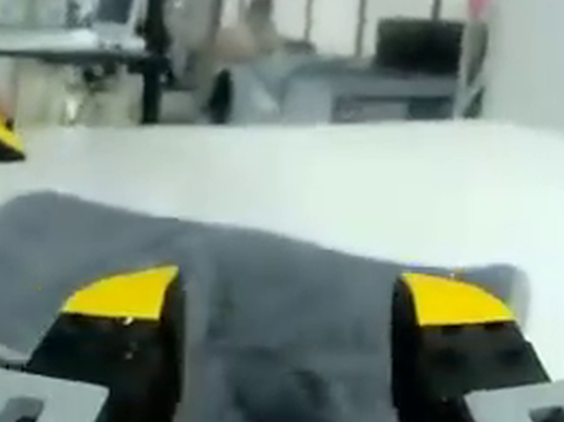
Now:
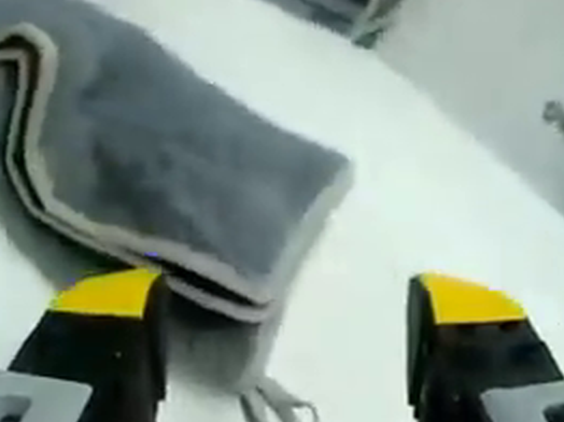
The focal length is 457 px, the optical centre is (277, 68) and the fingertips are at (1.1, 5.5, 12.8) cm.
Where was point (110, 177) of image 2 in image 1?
out of view
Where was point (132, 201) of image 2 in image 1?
out of view
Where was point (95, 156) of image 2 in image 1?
[238, 403]
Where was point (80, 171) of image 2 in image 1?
out of view
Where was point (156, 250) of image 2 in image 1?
out of view
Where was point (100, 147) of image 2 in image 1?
[240, 391]
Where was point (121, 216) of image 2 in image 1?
out of view
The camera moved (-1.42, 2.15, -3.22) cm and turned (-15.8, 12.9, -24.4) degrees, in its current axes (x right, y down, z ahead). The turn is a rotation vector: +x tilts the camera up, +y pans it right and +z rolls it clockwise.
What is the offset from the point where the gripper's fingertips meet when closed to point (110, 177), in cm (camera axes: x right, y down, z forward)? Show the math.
Same point in image 1: out of view, so can't triangulate
Depth ≈ 17.0 cm
Right of the camera ≈ -6.7 cm
Down from the camera ≈ 4.3 cm
Offset = (right, down, depth) − fingertips = (-6.7, 4.3, 17.0) − (1.1, 5.5, 12.8) = (-7.8, -1.2, 4.2) cm
Between the fingers? no
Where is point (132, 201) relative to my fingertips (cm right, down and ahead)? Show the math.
Same point in image 1: out of view, so can't triangulate
Depth ≈ 16.4 cm
Right of the camera ≈ -5.6 cm
Down from the camera ≈ 5.1 cm
Offset = (right, down, depth) − fingertips = (-5.6, 5.1, 16.4) − (1.1, 5.5, 12.8) = (-6.7, -0.4, 3.6) cm
Between the fingers? no
